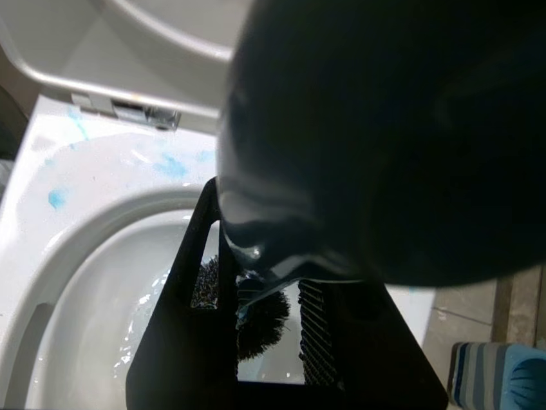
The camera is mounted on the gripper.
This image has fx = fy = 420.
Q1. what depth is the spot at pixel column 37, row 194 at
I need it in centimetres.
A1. The spot at pixel column 37, row 194 sits about 36.8 centimetres away.

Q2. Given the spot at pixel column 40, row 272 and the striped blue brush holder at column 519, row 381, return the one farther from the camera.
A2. That's the striped blue brush holder at column 519, row 381.

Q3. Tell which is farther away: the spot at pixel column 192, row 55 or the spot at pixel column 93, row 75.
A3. Probably the spot at pixel column 93, row 75.

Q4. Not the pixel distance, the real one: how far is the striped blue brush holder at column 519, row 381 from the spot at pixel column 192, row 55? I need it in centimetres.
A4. Best guess: 59.1 centimetres.

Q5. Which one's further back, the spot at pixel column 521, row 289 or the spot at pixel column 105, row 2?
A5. The spot at pixel column 521, row 289 is more distant.

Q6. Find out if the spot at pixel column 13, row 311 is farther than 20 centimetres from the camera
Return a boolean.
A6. True

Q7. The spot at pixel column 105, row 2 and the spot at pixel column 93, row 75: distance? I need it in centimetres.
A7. Around 8.9 centimetres.

